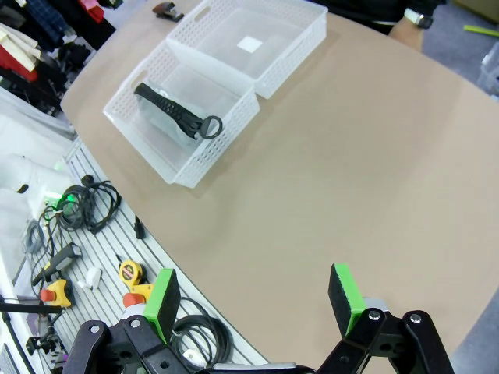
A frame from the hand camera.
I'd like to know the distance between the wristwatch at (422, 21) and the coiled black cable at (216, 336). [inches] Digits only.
31.3

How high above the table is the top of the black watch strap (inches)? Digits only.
3.9

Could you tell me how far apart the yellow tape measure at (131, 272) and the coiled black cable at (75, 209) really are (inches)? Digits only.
13.2

